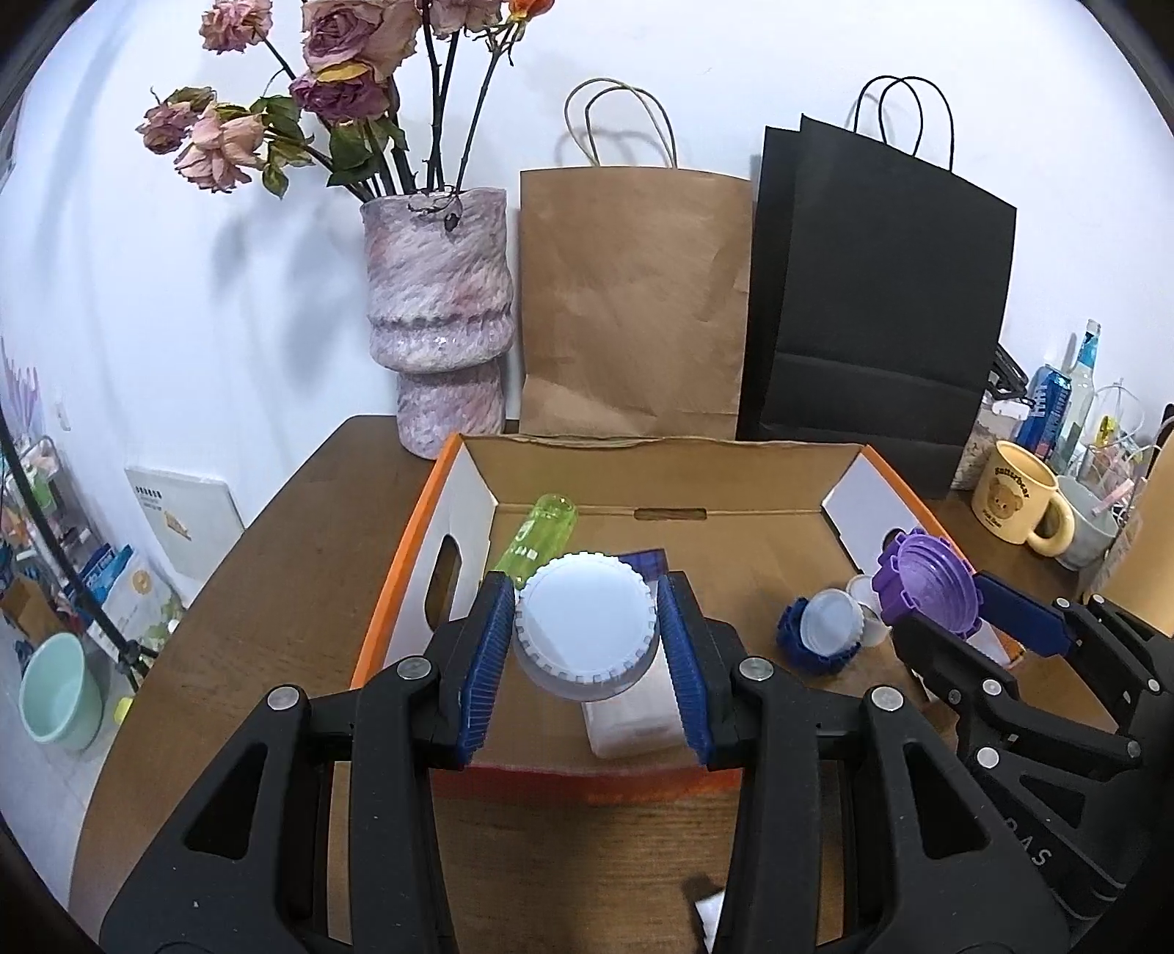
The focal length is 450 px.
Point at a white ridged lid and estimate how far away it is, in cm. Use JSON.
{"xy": [585, 617], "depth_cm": 10.8}
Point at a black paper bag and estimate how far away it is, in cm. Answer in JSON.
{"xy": [899, 253], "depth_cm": 27.1}
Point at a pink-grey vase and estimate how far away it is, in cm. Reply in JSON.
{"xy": [438, 286], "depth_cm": 30.6}
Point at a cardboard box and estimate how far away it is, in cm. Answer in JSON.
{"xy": [764, 525], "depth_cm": 33.8}
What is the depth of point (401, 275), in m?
0.299
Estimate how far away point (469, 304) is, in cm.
32.5
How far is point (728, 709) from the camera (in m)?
0.070
